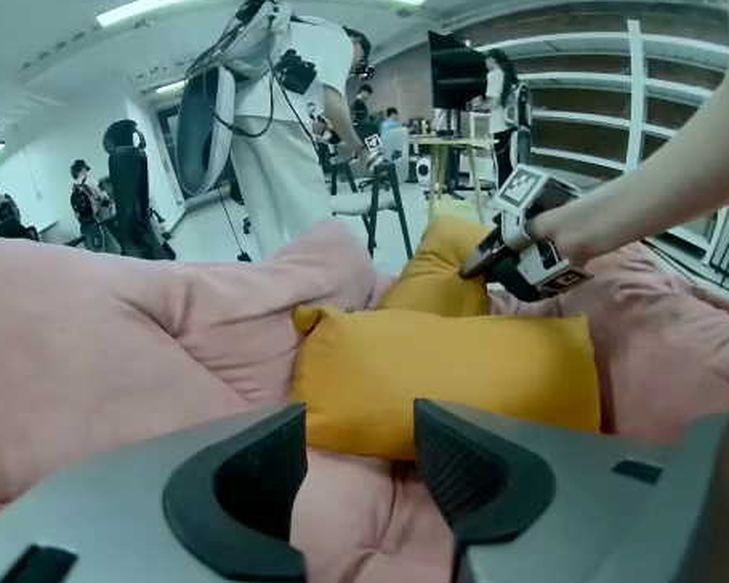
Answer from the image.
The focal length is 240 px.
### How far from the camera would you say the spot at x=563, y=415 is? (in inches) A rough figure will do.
7 inches

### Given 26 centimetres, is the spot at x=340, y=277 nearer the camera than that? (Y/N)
N

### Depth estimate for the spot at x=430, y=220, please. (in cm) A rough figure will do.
145 centimetres

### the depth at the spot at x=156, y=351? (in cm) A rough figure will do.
15 centimetres

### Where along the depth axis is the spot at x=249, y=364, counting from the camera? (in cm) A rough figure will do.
23 centimetres

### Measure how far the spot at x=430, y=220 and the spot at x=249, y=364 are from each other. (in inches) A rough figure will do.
56 inches

